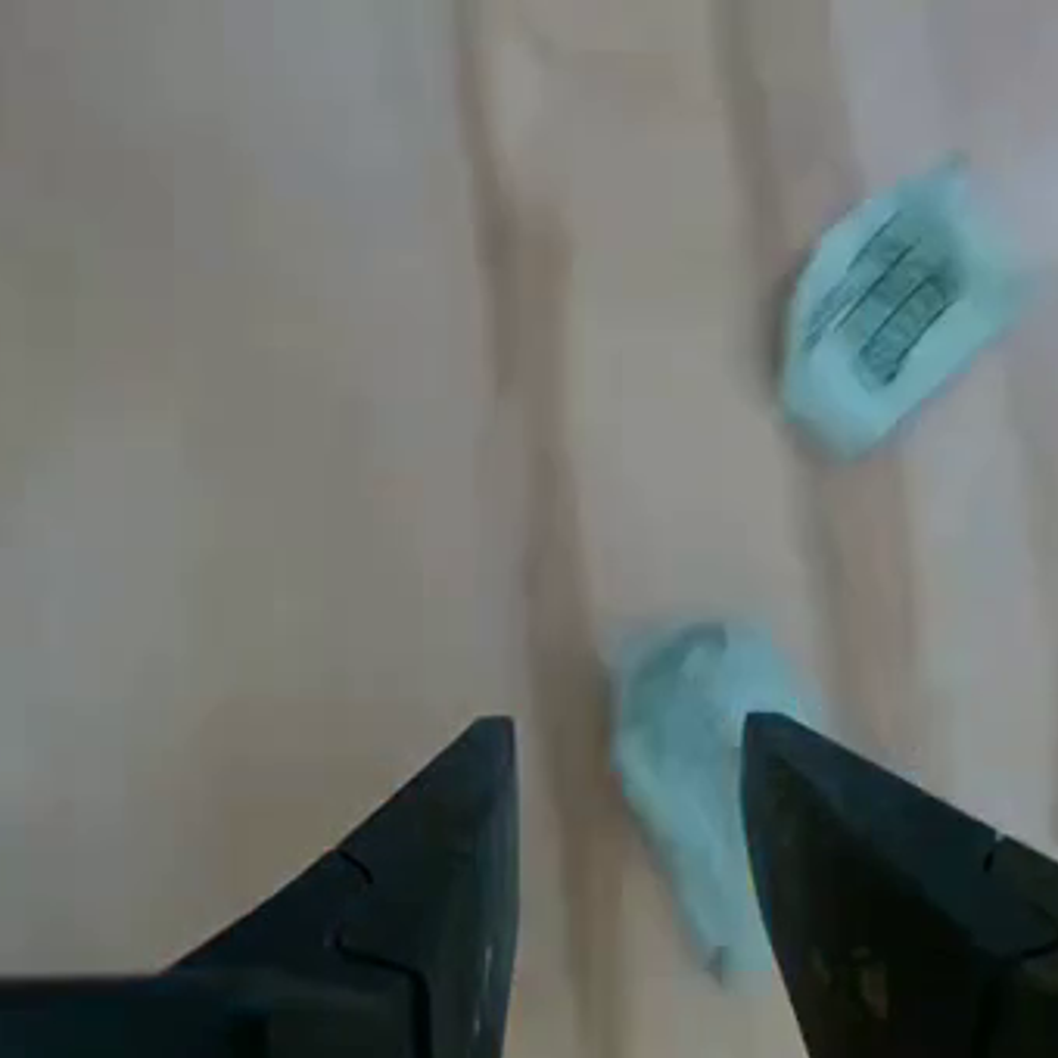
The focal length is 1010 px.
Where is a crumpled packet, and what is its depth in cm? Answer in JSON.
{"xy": [686, 763], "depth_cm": 14.7}
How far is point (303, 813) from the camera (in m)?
0.135
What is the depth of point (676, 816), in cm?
14.6
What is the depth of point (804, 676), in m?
0.158
